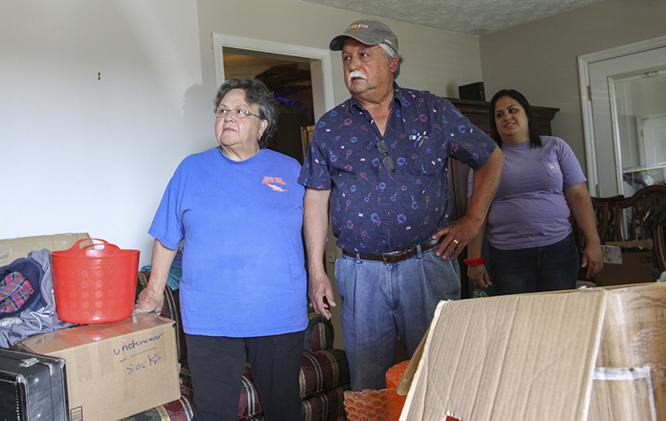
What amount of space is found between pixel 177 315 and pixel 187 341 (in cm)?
85

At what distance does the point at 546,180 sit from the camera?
238 cm

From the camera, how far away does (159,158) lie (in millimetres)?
3049

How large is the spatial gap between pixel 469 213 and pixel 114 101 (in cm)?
211

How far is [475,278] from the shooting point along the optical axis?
2.33m

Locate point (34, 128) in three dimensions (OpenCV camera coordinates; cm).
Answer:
(-145, -40, 262)

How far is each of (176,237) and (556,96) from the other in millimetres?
3892

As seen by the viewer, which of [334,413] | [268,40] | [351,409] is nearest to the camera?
[351,409]

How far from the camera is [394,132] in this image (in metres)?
1.63

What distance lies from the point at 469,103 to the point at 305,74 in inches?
74.7

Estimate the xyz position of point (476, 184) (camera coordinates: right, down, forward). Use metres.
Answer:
(0.45, -0.08, 1.69)

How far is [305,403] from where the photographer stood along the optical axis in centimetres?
226

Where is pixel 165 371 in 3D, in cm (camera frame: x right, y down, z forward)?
(-58, 56, 187)

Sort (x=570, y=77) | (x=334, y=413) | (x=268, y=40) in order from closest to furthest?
1. (x=334, y=413)
2. (x=268, y=40)
3. (x=570, y=77)

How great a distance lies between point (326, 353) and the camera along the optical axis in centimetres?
247

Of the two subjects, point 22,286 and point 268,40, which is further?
point 268,40

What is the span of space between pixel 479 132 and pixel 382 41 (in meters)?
0.41

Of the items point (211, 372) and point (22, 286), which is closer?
point (211, 372)

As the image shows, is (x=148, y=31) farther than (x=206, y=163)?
Yes

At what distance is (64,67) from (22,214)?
78 cm

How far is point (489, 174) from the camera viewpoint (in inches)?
65.7

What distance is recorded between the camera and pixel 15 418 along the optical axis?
1.36 m

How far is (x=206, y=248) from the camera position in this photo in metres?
1.59
